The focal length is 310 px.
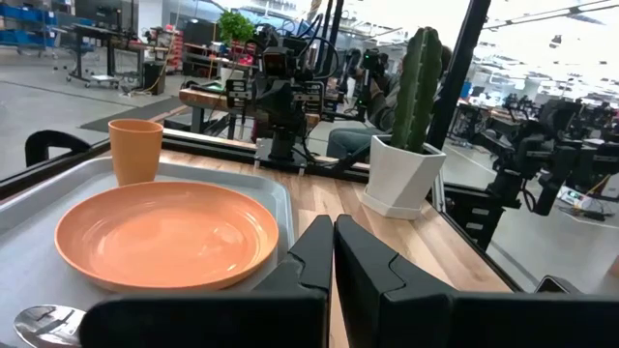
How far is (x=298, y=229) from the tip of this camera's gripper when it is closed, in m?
0.401

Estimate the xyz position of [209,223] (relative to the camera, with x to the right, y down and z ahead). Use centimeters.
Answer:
(-14.7, 6.8, 45.1)

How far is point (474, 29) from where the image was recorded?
0.666m

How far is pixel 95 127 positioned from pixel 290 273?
4057 millimetres

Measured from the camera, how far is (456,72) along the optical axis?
69.8 centimetres

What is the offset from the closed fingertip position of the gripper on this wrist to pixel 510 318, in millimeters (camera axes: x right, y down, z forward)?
(13, -3, -74)

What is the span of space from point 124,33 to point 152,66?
628mm

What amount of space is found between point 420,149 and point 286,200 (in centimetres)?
27.2

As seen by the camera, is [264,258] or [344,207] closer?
[264,258]

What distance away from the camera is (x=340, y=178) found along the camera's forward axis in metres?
0.785

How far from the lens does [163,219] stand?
17.26 inches

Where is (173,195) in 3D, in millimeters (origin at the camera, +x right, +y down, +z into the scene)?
(-211, 29, 477)

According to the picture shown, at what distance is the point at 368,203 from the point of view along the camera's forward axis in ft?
2.130

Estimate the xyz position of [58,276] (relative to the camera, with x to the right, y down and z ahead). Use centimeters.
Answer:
(-25.0, 9.9, 30.6)

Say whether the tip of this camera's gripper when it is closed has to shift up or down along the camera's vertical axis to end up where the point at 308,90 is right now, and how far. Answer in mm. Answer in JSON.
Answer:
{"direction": "up", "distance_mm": 183}

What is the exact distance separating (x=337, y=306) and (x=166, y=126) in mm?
2598

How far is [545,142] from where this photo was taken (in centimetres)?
74.7

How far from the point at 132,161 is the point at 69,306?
10.32 inches

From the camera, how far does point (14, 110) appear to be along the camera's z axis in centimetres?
334.2

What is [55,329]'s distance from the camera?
25.4 cm

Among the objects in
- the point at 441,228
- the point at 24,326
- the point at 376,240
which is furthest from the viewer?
the point at 441,228

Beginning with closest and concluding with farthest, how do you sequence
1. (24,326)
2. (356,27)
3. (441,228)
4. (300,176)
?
1. (24,326)
2. (441,228)
3. (300,176)
4. (356,27)

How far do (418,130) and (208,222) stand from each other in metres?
0.402

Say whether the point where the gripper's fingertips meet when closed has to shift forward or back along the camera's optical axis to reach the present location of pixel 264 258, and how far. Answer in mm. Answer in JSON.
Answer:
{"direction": "forward", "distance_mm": 242}

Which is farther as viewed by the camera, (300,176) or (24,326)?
(300,176)

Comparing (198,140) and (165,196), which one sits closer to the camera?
(165,196)

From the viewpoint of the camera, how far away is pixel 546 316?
0.035 meters
